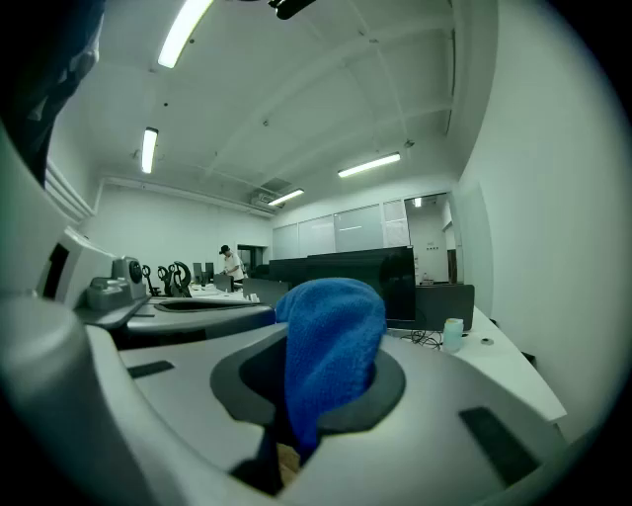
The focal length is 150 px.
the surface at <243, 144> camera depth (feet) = 8.1
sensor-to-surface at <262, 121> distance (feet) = 6.6
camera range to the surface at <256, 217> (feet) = 15.5
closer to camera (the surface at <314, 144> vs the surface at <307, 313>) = surface at <307, 313>
